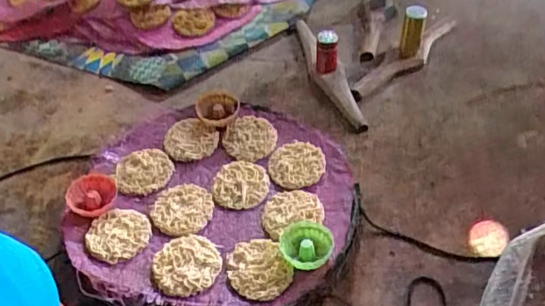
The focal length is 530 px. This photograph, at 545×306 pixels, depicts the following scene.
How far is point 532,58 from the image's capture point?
881 mm

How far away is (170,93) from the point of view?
0.86 meters

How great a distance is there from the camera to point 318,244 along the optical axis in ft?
2.05

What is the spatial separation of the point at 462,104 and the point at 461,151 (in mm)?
102

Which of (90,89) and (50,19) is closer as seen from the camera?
(90,89)

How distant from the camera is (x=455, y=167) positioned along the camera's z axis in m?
0.75

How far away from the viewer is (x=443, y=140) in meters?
0.79

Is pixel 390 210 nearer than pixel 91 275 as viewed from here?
No

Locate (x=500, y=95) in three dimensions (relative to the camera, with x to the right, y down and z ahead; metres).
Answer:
(0.355, -0.090, 0.827)

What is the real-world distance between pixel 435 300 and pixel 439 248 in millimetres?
75

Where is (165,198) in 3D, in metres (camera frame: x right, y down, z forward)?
(-0.139, 0.059, 0.692)

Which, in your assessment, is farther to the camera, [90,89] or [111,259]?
[90,89]

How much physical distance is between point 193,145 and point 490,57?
512 mm

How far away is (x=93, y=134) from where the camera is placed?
2.691 feet

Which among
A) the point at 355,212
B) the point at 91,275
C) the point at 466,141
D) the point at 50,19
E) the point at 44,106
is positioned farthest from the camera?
the point at 50,19

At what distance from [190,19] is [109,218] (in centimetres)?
44.9

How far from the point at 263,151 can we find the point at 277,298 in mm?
227

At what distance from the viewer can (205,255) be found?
2.063 feet

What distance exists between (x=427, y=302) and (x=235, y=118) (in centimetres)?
36.1

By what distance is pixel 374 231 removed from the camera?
68.5 cm

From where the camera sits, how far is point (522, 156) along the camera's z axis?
2.471 ft

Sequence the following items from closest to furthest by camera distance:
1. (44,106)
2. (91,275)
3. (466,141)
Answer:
(91,275), (466,141), (44,106)

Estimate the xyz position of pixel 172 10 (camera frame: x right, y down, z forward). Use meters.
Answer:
(-0.179, -0.255, 0.951)
